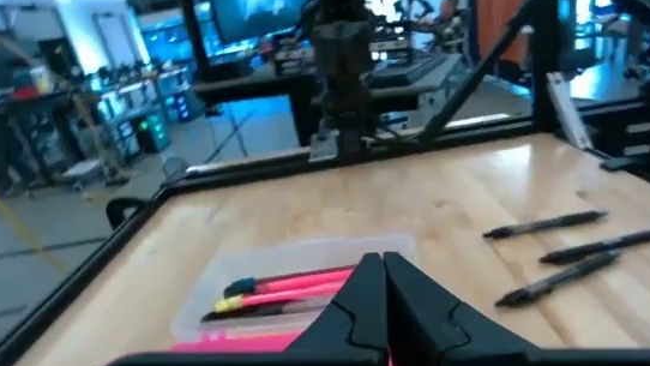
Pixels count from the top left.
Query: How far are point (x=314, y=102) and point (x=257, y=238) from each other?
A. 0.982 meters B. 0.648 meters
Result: B.
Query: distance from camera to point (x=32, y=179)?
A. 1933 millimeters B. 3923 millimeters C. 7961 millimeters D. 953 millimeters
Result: B.
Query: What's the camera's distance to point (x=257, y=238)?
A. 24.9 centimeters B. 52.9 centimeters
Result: B.
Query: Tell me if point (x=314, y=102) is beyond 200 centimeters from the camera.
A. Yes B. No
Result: B.
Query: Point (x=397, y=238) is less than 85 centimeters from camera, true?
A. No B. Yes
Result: B.
